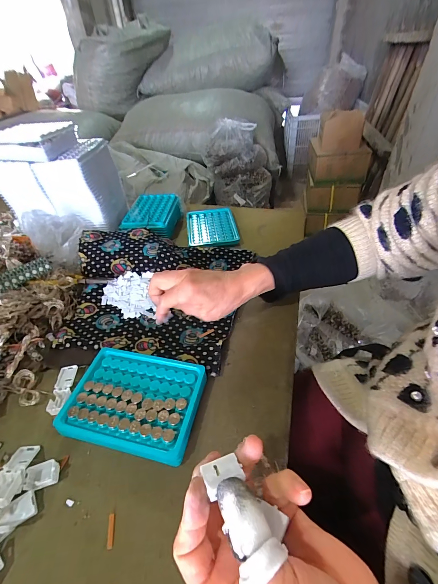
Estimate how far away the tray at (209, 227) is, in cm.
56.6
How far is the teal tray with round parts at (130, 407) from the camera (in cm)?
29.5
